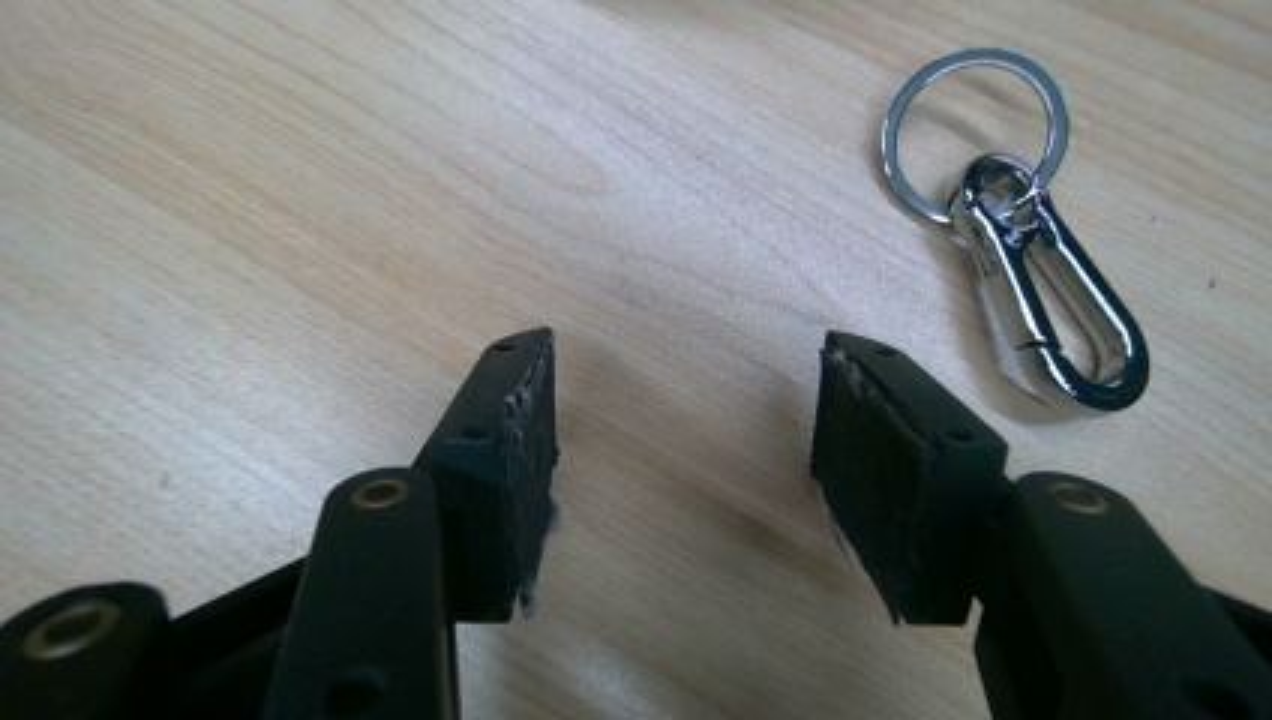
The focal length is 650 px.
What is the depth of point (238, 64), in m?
0.122
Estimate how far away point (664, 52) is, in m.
0.123
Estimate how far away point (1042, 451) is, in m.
0.112
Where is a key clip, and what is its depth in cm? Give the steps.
Position in the image: (1000, 211)
Opposite edges: (946, 57), (1066, 406)
Span in pixels = sqrt((1066 - 946)^2 + (406 - 57)^2) = 369 px
Actual span: about 6.3 cm
Distance = focal length * actual span / span in pixels = 650 * 6.3 / 369 = 11.1 cm
